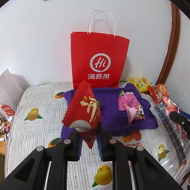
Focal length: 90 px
**what is distance of the red snack packet at (x=83, y=111) to the camera
(Unit: centimeters)**
7.7 cm

**What distance is the panda packet at (x=136, y=114) from the camera at, in centimeters?**
30.7 cm

**Determine the distance from the red paper bag at (x=98, y=61) to the panda packet at (x=136, y=114). (Unit: centimeters)**
24.7 cm

**Estimate how far from the lens the orange-print sheet at (x=35, y=131) is. (Unit: centimeters)**
24.6 cm

**depth of the red paper bag at (x=98, y=61)
(Unit: centimeters)**
33.4 cm

